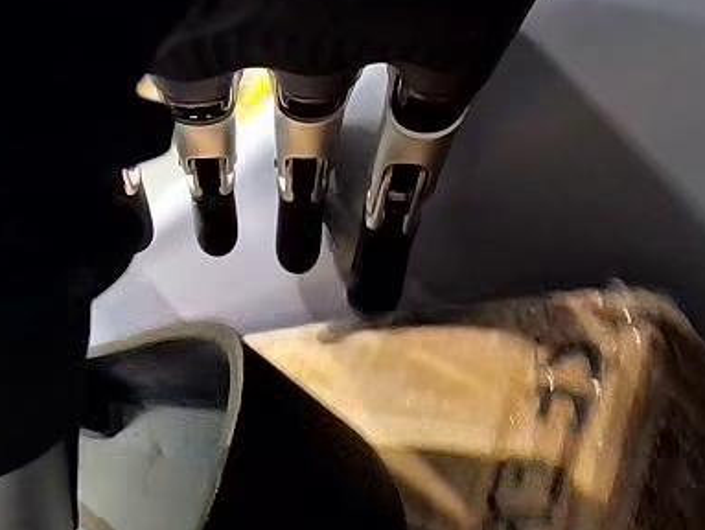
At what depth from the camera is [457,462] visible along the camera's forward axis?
155 millimetres

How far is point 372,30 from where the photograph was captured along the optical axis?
82 millimetres

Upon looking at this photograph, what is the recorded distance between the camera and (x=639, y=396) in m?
0.147

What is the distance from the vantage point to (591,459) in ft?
0.459

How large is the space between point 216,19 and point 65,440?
56 millimetres

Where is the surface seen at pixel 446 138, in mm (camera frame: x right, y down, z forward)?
(20, -27, 135)

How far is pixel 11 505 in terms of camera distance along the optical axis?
6.9cm

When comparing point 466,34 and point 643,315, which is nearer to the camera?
point 466,34

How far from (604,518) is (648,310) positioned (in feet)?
0.176

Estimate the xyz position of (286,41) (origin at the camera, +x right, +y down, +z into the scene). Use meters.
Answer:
(-0.009, -0.029, 0.081)

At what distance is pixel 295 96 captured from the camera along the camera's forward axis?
0.134 metres

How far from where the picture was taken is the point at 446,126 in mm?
130

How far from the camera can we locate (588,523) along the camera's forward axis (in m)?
0.131

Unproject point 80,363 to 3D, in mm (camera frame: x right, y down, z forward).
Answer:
(-35, 12, 70)

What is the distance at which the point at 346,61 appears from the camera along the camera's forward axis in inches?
3.50

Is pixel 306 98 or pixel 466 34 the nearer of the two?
pixel 466 34

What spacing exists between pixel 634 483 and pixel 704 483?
2.7 cm

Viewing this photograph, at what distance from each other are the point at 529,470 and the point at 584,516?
1.6 cm

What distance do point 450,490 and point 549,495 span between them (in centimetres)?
2.4

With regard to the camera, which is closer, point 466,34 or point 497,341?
point 466,34

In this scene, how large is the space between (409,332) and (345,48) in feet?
0.394
